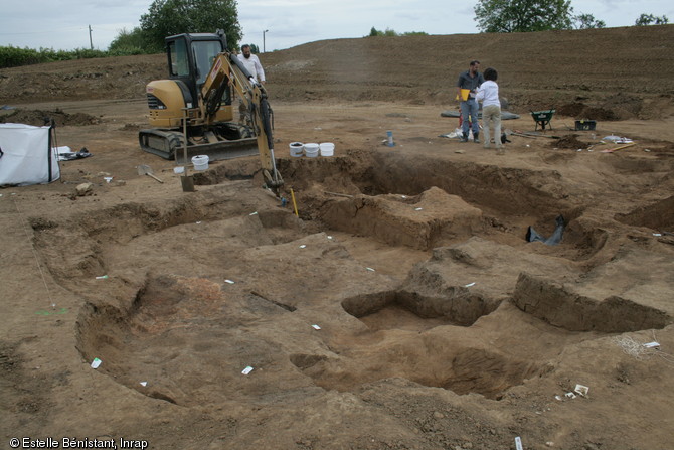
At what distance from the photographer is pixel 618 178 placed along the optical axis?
9.27m

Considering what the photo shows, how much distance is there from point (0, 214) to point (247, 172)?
4283mm

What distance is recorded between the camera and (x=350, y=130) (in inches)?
542

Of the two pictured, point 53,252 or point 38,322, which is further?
point 53,252

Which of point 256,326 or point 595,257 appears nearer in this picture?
point 256,326

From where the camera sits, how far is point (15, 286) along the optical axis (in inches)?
201

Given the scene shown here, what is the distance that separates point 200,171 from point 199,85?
7.65 feet

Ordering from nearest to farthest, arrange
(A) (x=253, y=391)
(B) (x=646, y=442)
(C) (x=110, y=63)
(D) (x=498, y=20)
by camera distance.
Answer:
(B) (x=646, y=442) < (A) (x=253, y=391) < (C) (x=110, y=63) < (D) (x=498, y=20)

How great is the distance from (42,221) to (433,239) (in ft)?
17.8

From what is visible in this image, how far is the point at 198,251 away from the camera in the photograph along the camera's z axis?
6.82m

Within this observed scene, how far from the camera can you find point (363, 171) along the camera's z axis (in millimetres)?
11016

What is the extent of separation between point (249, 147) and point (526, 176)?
5442 millimetres

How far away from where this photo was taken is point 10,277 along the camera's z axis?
5289 mm

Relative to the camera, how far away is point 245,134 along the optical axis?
11.4 metres

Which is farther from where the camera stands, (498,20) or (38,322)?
(498,20)

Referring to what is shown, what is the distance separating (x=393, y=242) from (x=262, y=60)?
2462 cm

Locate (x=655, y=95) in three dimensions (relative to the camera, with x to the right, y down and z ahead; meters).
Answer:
(10.10, -4.12, 16.66)

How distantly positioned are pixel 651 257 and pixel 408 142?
677 cm

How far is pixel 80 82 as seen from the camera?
26.2 meters

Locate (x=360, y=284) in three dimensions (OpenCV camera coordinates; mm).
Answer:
(282, 709, 6270)

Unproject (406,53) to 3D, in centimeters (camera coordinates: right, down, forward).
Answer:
(359, -878, 2697)

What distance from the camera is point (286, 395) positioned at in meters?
3.87

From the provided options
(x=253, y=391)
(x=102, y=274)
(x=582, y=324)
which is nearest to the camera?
(x=253, y=391)
